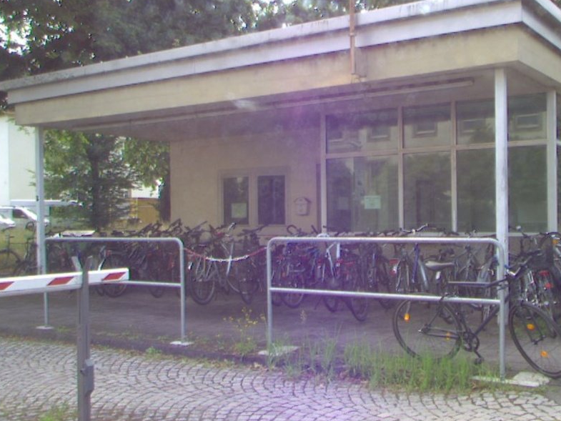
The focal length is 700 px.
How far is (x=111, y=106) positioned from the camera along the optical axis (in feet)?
39.3

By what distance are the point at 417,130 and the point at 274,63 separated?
208 inches

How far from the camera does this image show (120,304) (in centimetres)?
1129

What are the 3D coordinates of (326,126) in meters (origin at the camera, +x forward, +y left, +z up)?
(11.94, -0.79, 1.38)

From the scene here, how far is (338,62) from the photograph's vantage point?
9348 mm

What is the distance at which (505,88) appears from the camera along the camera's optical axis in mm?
8340

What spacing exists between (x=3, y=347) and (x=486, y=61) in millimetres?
6690

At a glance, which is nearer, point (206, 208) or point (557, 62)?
point (557, 62)

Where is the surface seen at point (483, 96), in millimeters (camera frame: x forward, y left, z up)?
(10281, -3005, 1628)

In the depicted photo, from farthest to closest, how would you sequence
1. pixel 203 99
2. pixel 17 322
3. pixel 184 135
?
pixel 184 135 → pixel 203 99 → pixel 17 322

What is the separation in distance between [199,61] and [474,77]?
4.18 metres

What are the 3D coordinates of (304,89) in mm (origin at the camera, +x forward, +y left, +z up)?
(9697, -338, 1603)

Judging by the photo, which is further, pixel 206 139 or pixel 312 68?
pixel 206 139

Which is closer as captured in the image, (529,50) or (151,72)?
(529,50)

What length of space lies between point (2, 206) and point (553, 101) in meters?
43.9

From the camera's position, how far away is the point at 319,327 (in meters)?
8.56

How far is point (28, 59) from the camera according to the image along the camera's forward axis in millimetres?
17507

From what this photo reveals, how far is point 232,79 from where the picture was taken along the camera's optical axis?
10422mm

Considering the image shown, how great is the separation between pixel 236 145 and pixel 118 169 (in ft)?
108

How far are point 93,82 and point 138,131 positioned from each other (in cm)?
248

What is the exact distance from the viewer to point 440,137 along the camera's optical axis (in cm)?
1519

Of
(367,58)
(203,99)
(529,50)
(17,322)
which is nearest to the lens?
(529,50)

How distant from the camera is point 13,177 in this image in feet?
187
